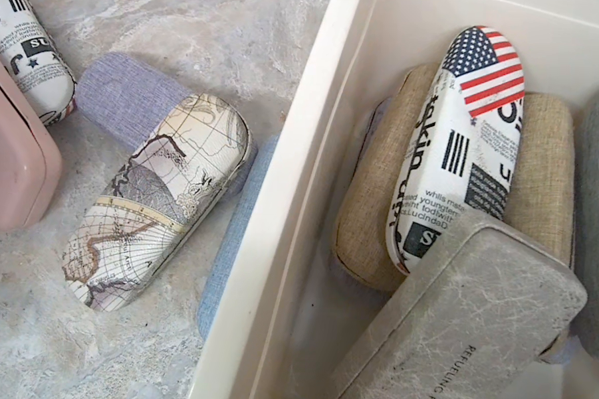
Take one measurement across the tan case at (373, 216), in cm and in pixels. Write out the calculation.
True size: about 12.5 cm
Edges: (363, 284), (394, 93)
Size in pixels = sqrt((394 - 363)^2 + (284 - 93)^2) = 193 px
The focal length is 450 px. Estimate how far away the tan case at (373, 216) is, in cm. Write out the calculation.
Depth = focal length * true size / size in pixels = 450 * 12.5 / 193 = 29.1 cm
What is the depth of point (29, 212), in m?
0.321
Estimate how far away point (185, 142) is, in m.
0.300
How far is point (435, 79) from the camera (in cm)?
27.6
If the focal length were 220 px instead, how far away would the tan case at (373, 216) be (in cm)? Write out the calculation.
Depth = focal length * true size / size in pixels = 220 * 12.5 / 193 = 14.2 cm
